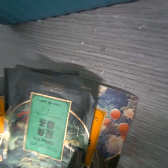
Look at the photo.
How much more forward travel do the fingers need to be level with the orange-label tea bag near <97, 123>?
About 0.007 m

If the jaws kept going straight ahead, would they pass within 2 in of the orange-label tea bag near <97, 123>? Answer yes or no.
Yes

